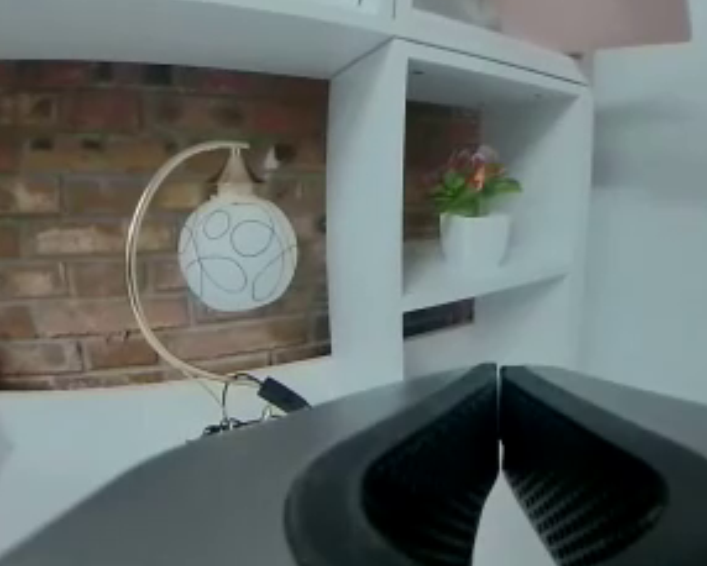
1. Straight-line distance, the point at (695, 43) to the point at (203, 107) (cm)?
73.8
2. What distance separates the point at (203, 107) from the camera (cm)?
52.8
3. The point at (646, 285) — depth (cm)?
47.2
